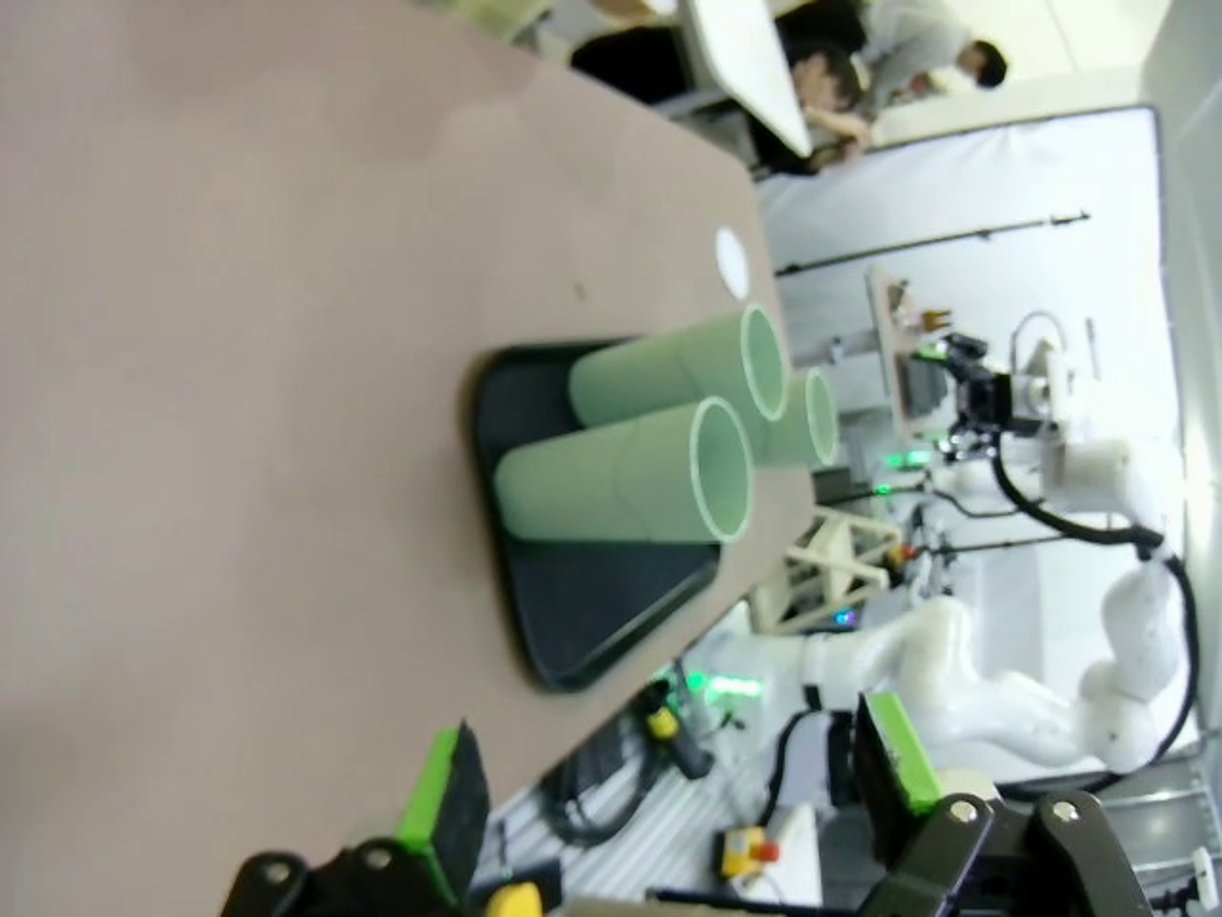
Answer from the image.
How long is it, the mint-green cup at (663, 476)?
171 millimetres
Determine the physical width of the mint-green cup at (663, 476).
73 millimetres
